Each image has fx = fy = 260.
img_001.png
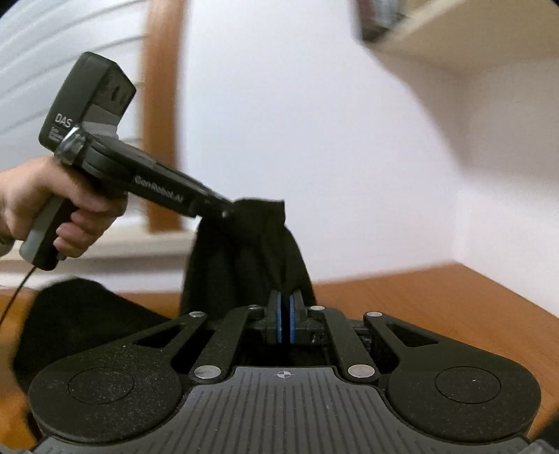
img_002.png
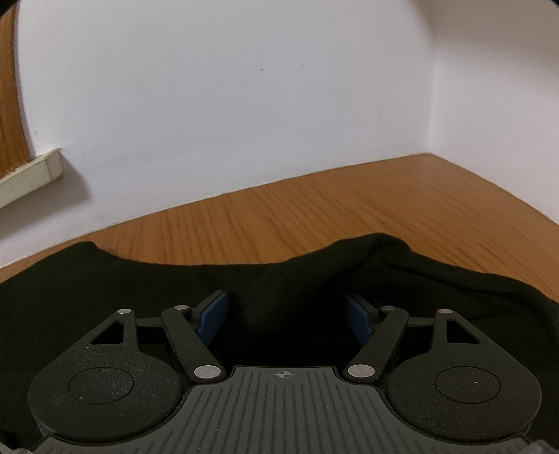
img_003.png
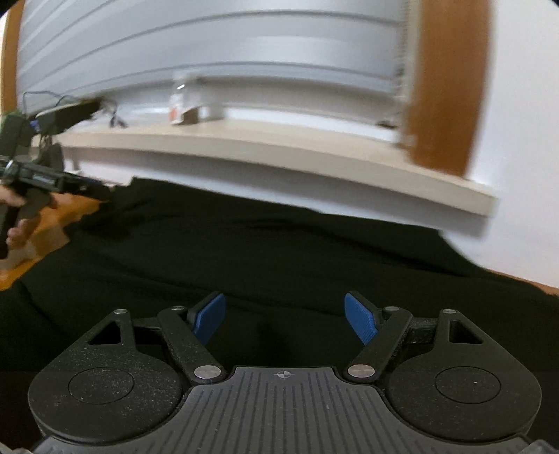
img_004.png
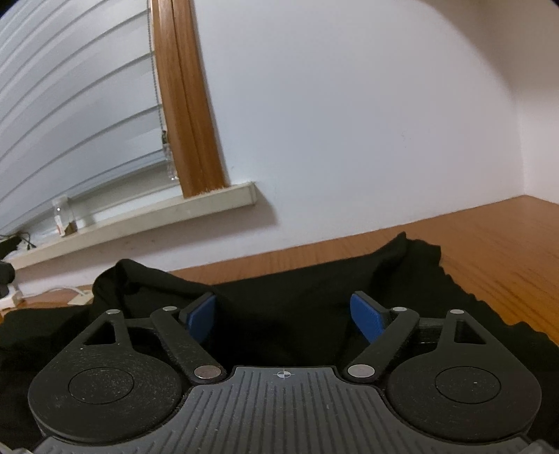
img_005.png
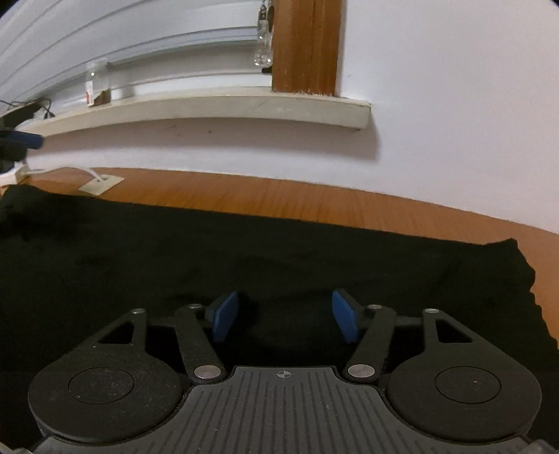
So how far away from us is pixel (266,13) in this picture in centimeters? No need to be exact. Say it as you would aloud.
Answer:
Twenty-four centimetres
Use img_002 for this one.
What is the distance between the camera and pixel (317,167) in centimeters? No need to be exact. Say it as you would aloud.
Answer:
Thirty-six centimetres
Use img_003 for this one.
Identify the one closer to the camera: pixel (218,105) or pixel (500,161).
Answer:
Pixel (500,161)
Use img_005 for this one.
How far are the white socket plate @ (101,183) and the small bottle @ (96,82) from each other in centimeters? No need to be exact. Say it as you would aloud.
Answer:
Nineteen centimetres
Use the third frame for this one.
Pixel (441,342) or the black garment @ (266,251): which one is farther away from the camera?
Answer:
The black garment @ (266,251)
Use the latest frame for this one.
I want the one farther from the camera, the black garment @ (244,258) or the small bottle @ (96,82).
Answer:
The small bottle
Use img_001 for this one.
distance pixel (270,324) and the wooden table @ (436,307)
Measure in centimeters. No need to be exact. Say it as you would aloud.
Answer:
Fifty-one centimetres
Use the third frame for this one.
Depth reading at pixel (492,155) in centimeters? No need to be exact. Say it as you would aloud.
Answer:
Twenty-one centimetres
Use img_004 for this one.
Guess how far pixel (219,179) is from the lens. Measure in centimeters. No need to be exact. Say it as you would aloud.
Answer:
Thirty-seven centimetres
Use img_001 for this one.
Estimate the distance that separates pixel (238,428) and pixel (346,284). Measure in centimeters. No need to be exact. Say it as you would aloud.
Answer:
Sixty centimetres
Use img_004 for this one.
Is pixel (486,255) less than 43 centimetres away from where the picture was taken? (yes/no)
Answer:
Yes
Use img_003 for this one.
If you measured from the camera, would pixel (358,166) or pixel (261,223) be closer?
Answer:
Pixel (358,166)
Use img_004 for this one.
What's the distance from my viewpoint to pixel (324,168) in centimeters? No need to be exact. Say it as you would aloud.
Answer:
Thirty-seven centimetres
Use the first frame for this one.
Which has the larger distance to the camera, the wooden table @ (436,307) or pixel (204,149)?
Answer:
Pixel (204,149)
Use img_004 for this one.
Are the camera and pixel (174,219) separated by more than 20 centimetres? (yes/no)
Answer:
Yes
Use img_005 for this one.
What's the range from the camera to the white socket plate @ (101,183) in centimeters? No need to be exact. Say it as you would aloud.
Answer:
Thirty-two centimetres
